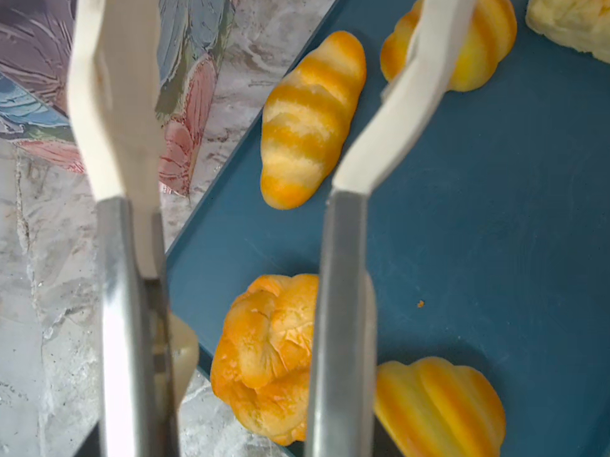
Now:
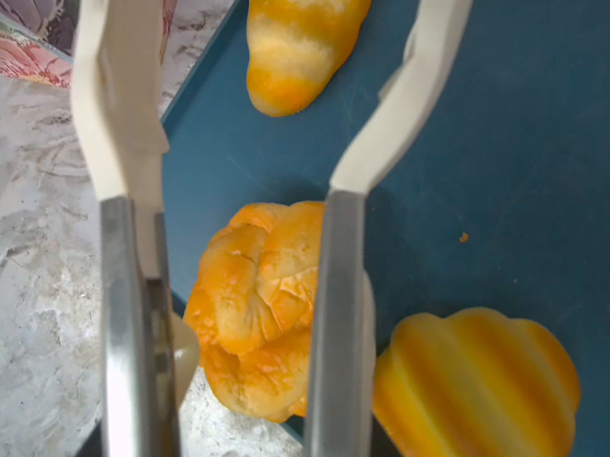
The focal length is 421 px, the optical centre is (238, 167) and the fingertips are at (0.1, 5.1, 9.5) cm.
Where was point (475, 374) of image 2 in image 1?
[426, 402]
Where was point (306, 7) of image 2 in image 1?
[303, 135]
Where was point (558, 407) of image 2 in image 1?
[485, 428]
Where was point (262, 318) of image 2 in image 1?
[273, 360]
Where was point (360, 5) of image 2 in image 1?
[340, 134]
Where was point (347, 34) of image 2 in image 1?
[331, 154]
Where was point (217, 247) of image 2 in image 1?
[239, 307]
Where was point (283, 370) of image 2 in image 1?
[288, 399]
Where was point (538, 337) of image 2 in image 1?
[474, 379]
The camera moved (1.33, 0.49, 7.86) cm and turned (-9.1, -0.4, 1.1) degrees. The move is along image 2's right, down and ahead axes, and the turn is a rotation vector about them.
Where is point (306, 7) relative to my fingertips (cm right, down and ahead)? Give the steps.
Same point in image 1: (303, 135)
Lens distortion: small, but non-square pixels can throw off triangulation
Estimated depth ≈ 19.6 cm
Right of the camera ≈ 3.2 cm
Down from the camera ≈ -7.0 cm
From the fingertips = (right, down, depth) - fingertips = (3.2, -7.0, 19.6) - (0.1, 5.1, 9.5) = (3.1, -12.1, 10.1) cm
Is that point where the fingertips would close? no
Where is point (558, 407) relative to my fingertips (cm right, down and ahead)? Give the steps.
Same point in image 1: (485, 428)
Lens distortion: small
Corrected for the turn = (485, 428) rotated by (9.1, 0.4, -1.1) degrees = (473, 340)
Shift in x = 473 - 558 = -85 px
Pixels from centre = 473 - 238 = 235 px
Depth = (focal length · move right - pixels from centre · move ahead) / shift = (421 · 1.33 - 235 · 7.86) / (-85) = (559.93 - 1847.1) / (-85) = -1287.17 / (-85) = 15.1 cm
Right of the camera ≈ 11.5 cm
Down from the camera ≈ 8.0 cm
From the fingertips = (right, down, depth) - fingertips = (11.5, 8.0, 15.1) - (0.1, 5.1, 9.5) = (11.4, 2.9, 5.6) cm
Is that point where the fingertips would close? no
